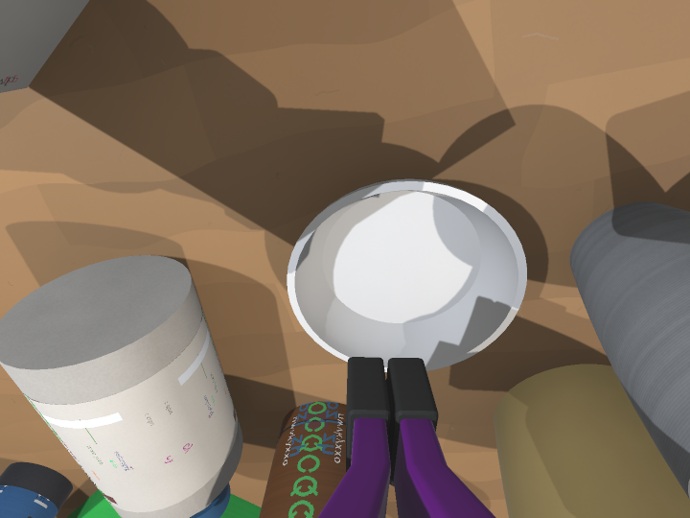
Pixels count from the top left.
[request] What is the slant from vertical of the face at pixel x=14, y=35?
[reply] roughly 0 degrees
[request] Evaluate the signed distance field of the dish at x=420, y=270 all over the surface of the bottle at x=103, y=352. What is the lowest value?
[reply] roughly 3.4 cm
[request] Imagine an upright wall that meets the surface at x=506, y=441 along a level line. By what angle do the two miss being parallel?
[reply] roughly 6 degrees
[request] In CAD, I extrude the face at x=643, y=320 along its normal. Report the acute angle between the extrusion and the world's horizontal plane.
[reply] roughly 5 degrees
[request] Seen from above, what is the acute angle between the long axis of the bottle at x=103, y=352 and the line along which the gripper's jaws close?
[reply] roughly 86 degrees
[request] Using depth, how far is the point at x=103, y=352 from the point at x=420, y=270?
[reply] roughly 10.7 cm
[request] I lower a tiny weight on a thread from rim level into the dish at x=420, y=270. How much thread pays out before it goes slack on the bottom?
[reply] roughly 1.8 cm
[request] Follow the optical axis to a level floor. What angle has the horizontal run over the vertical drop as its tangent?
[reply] roughly 33 degrees
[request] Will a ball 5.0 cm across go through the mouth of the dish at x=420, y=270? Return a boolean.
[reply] true
